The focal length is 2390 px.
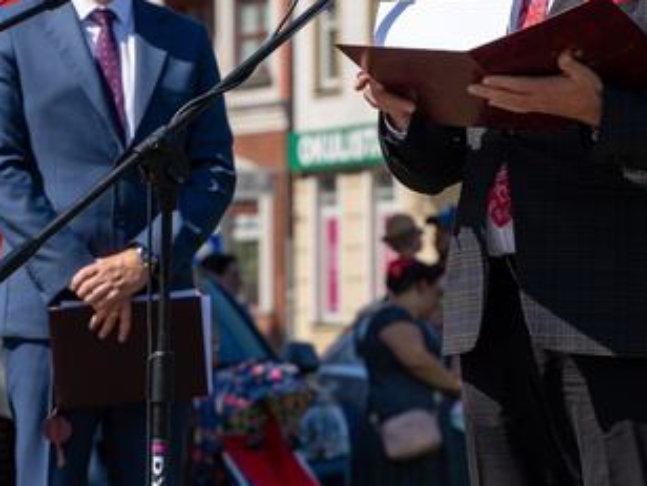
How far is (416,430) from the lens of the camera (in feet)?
42.2

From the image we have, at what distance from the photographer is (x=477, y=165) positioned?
488cm

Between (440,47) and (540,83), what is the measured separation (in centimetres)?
21

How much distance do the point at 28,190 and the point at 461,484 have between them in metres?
7.08

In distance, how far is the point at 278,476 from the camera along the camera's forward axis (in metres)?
12.4

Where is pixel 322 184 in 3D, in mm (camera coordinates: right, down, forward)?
(-18, -1092, 44305)

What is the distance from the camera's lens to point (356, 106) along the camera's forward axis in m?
42.7

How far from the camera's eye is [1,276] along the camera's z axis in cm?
529

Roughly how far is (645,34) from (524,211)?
0.60 meters

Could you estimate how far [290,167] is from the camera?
147ft

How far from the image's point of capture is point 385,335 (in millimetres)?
12975

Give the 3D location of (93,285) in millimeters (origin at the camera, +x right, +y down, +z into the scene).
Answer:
(-584, 106, 6101)

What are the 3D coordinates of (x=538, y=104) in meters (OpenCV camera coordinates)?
(0.39, -0.25, 4.34)

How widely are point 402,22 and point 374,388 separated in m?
8.68

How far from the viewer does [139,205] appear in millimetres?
6443

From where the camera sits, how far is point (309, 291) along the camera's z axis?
44.4 m
